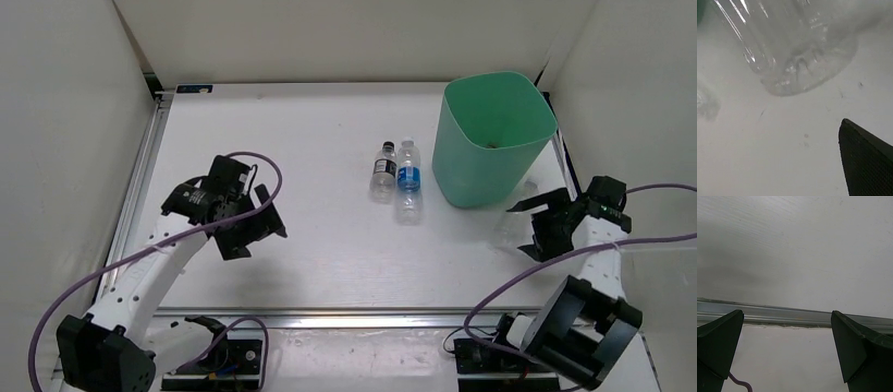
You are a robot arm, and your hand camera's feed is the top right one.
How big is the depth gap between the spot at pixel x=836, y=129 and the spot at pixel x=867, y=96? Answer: 1.7 inches
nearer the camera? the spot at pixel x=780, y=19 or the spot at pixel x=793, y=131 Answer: the spot at pixel x=780, y=19
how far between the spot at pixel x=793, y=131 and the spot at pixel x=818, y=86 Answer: 3.1 inches
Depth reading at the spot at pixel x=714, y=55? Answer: 11.5 inches
